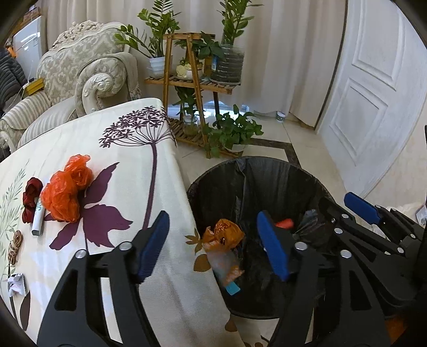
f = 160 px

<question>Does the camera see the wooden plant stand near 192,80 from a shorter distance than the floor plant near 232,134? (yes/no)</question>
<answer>yes</answer>
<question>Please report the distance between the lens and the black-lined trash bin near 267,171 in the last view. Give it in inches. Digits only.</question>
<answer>11.8</answer>
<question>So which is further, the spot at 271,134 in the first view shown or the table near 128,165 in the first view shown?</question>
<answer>spot at 271,134 in the first view shown</answer>
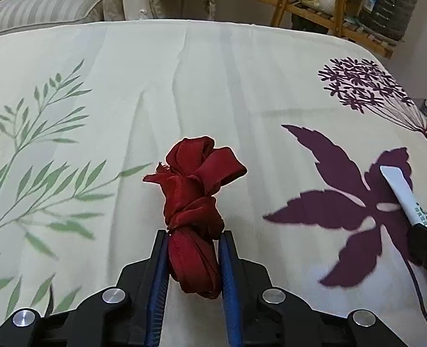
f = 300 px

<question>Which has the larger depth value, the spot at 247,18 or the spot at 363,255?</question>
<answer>spot at 247,18</answer>
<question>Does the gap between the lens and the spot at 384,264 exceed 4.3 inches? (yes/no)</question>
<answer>yes</answer>
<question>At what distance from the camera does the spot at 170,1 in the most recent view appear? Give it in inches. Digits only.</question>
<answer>31.4</answer>
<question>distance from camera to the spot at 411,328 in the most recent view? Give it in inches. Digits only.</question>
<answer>4.5</answer>
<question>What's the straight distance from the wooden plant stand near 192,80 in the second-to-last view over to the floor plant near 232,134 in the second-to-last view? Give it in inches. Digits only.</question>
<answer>15.0</answer>
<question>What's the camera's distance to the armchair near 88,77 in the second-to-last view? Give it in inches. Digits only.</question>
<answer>21.9</answer>
